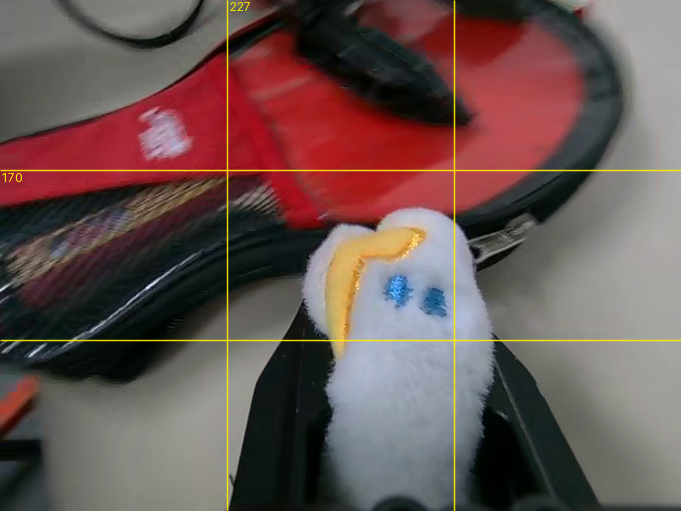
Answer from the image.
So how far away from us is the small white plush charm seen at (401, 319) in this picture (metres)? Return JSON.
{"value_m": 0.062}
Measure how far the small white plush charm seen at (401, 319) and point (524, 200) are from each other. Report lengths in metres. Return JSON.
{"value_m": 0.086}
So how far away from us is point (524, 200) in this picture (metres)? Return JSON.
{"value_m": 0.128}
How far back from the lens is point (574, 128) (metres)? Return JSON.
{"value_m": 0.141}
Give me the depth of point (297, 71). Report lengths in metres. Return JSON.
{"value_m": 0.176}
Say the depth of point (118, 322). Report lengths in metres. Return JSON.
{"value_m": 0.133}
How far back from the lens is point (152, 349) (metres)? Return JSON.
{"value_m": 0.155}
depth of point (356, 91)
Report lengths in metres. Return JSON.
{"value_m": 0.160}
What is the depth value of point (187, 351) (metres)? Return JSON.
{"value_m": 0.153}
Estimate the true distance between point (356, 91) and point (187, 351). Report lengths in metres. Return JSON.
{"value_m": 0.116}
